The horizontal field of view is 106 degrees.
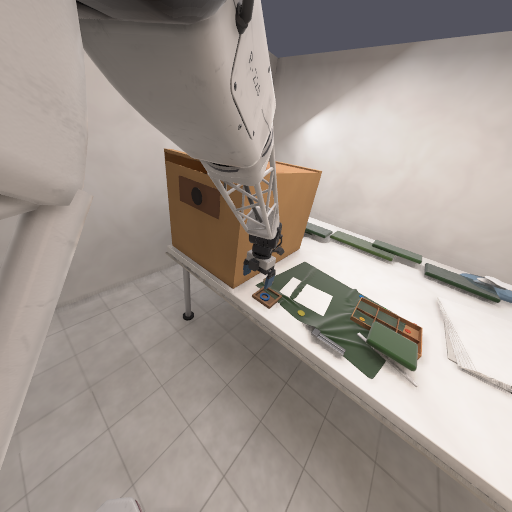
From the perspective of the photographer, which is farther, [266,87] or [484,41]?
[484,41]

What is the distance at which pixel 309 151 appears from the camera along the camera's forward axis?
2379 mm

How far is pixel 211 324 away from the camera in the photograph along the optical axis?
1.73 meters

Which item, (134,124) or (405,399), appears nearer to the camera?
(405,399)

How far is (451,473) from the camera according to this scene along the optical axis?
0.57m

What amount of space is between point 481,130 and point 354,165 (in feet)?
3.02

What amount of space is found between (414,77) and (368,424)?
2.73 meters

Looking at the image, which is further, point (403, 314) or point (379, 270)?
point (379, 270)

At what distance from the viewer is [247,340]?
164.1cm

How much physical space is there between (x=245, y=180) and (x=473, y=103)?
238.2 centimetres

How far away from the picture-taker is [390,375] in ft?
2.50

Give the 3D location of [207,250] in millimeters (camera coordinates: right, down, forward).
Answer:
(-279, -32, 1107)

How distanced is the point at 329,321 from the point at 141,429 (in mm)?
1193

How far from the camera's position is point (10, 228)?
1.25m

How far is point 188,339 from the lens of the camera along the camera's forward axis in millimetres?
1572

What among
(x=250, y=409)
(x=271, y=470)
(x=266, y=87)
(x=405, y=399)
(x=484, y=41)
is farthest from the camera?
(x=484, y=41)

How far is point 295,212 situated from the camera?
4.139 feet

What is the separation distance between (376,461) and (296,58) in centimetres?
355.9

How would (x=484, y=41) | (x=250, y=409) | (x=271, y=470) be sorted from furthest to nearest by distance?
1. (x=484, y=41)
2. (x=250, y=409)
3. (x=271, y=470)

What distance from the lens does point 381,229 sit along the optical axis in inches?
84.71

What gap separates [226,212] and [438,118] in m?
2.08

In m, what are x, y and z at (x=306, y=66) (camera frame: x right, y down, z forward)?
(0.558, -2.093, 2.122)

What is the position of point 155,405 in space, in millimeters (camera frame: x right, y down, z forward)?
(-611, 910, 1169)
